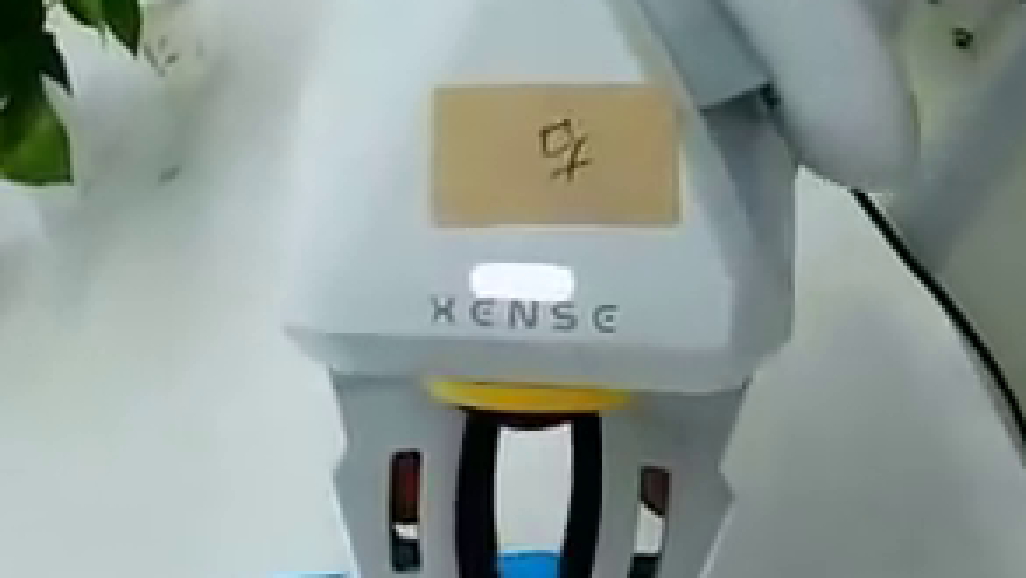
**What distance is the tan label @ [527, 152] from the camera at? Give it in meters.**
About 0.075 m

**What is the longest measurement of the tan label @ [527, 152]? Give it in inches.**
About 1.0 in

